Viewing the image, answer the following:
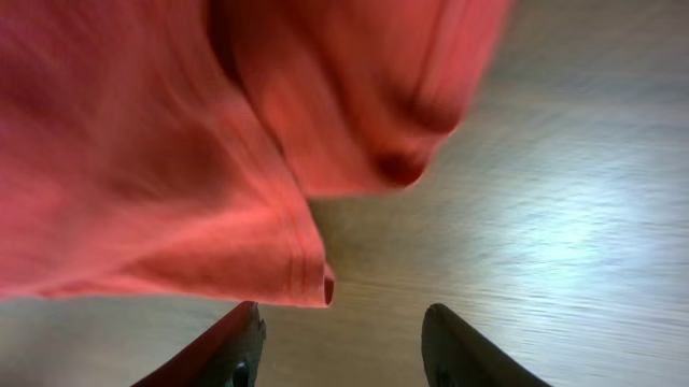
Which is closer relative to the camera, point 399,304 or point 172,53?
point 172,53

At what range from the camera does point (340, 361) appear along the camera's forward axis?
0.579ft

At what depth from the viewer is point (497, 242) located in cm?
12.4

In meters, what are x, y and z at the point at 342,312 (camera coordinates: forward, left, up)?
(0.157, -0.001, -0.054)

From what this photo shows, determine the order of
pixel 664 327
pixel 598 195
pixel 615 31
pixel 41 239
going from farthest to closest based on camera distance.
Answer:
pixel 41 239, pixel 664 327, pixel 598 195, pixel 615 31

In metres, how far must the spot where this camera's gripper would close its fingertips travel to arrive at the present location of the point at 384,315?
0.065

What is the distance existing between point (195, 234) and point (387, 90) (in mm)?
97

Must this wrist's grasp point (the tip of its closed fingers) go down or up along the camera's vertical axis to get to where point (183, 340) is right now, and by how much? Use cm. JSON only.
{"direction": "down", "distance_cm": 4.8}

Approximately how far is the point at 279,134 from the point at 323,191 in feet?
0.083

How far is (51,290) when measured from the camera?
0.605 feet

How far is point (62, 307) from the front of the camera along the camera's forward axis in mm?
199

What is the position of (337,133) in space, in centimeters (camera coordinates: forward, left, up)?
(11.1, 0.1, 1.9)

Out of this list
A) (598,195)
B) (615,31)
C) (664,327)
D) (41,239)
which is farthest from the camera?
(41,239)

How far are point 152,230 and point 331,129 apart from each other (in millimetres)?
90

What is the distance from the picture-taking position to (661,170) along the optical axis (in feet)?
0.333

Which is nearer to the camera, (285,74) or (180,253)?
(285,74)

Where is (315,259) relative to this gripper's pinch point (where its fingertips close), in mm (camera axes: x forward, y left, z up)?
(46, 10, 8)

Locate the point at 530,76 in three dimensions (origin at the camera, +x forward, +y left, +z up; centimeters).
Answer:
(9.5, -5.2, 3.2)

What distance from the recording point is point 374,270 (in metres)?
0.141

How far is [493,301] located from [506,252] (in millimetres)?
25

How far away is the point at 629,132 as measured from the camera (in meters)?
0.098

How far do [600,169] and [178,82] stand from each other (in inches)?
5.25

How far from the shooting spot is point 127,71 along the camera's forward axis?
0.112 m

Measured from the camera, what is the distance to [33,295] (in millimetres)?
194

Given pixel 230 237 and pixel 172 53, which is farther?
pixel 230 237

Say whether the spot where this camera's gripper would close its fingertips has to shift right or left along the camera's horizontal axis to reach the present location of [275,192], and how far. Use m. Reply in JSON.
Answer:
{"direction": "left", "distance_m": 0.024}

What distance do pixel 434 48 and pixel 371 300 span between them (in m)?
0.103
